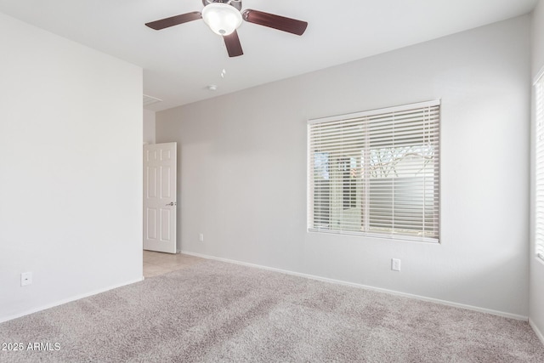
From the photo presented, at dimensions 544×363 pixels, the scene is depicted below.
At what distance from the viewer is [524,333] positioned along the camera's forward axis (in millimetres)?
2236

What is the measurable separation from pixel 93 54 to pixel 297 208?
9.69 feet

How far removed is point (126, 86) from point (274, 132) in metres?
1.94

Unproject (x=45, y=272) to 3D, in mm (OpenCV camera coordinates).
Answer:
(-2151, 864, 2646)

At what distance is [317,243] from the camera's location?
3549 mm

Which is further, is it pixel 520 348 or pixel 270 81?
pixel 270 81

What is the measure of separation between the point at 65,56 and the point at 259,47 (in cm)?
196

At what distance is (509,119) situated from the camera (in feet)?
8.18

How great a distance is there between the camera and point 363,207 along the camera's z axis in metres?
3.27

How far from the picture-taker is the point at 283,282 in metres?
3.42

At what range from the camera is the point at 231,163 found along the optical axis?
4359 mm

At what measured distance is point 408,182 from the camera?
117 inches

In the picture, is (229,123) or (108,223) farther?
(229,123)

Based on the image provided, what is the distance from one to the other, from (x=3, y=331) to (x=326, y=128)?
3630mm

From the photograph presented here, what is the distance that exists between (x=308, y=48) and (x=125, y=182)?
2.62 meters

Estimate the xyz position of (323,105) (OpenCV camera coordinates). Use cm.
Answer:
(65, -96, 352)

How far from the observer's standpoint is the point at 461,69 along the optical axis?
2.70 m

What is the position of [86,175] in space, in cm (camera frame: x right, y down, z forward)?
(-197, -6, 296)

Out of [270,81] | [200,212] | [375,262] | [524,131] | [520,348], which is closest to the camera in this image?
[520,348]

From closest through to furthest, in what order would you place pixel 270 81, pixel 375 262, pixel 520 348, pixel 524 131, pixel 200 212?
pixel 520 348
pixel 524 131
pixel 375 262
pixel 270 81
pixel 200 212

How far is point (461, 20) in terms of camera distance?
2.51 m

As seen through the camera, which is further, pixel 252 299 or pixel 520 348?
pixel 252 299

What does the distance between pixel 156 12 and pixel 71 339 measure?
8.91 feet
